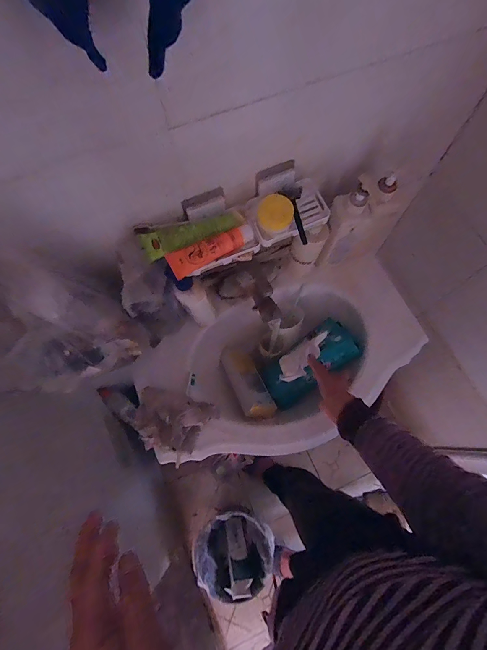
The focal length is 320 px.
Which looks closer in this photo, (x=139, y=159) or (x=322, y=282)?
(x=139, y=159)

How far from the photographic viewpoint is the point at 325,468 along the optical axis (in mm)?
1295

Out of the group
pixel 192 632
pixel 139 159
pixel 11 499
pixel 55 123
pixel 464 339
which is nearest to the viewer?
pixel 55 123

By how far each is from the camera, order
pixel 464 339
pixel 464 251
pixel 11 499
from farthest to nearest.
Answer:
pixel 464 339 > pixel 464 251 > pixel 11 499

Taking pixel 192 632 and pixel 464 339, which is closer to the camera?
pixel 464 339

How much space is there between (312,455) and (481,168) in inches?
43.20

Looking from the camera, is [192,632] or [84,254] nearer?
[84,254]

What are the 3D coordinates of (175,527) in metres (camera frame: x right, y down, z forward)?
(-0.258, 0.765, 1.185)

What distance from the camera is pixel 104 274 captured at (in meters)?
0.481

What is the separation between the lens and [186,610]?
1119 millimetres

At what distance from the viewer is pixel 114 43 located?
406 millimetres

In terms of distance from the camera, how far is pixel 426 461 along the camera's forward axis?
1.347 feet

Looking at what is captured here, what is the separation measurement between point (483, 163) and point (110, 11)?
2.245 feet

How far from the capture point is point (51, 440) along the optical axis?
0.738 m

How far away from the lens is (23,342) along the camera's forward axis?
0.432m

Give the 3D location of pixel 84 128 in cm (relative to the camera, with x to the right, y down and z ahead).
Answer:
(-21.0, -26.0, 43.6)

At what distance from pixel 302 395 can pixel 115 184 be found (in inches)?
20.30

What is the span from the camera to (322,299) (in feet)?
2.357

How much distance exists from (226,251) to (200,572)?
994 millimetres

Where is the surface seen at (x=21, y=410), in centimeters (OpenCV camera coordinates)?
(-46.6, 18.0, 67.1)

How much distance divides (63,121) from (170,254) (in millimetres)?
205

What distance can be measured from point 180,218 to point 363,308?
427 mm

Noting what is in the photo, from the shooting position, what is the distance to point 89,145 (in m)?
0.444
